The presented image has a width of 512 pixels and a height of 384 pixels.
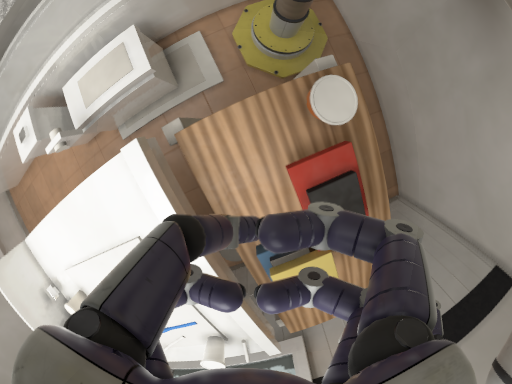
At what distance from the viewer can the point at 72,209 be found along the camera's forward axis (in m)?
0.44

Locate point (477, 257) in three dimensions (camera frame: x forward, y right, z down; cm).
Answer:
(58.9, 114.0, 33.7)

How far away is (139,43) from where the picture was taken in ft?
2.21

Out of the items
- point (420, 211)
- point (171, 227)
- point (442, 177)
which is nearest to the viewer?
point (171, 227)

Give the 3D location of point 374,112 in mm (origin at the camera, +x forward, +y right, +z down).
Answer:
(1222, 831, -558)

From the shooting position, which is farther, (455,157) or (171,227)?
(455,157)

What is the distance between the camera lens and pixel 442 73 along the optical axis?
1.813 feet

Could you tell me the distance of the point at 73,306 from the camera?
0.46 meters

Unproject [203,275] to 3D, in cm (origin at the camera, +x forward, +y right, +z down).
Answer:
(15.3, -4.2, 6.7)

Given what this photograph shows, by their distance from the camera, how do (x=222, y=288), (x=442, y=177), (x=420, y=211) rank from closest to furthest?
(x=222, y=288)
(x=442, y=177)
(x=420, y=211)

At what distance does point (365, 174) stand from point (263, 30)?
0.96 m

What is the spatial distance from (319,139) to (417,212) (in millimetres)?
1191

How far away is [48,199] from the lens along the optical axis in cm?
135.3

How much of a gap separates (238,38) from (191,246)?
52.07 inches

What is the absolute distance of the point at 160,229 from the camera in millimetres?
96

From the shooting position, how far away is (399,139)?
1.16 meters

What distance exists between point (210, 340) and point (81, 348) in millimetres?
738

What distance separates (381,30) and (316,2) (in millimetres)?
520

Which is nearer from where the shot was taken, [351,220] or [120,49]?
[351,220]

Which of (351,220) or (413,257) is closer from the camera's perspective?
(413,257)

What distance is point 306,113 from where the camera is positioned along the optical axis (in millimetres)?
480

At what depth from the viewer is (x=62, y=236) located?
1.540 ft

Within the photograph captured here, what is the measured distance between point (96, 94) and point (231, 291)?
111.2 centimetres
